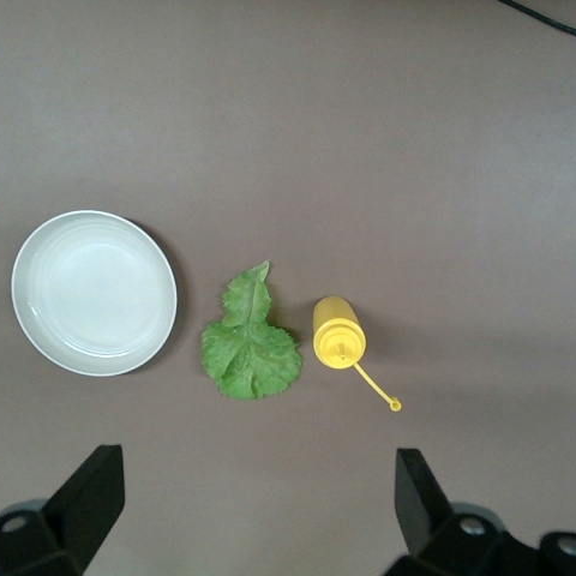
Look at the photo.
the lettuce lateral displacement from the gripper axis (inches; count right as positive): -1.5
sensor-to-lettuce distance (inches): 21.9
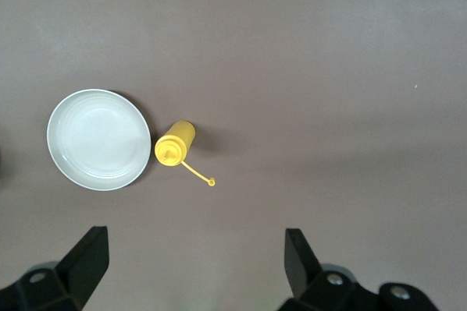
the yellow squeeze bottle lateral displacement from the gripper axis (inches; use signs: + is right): -1.9
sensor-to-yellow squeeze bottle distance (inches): 16.9
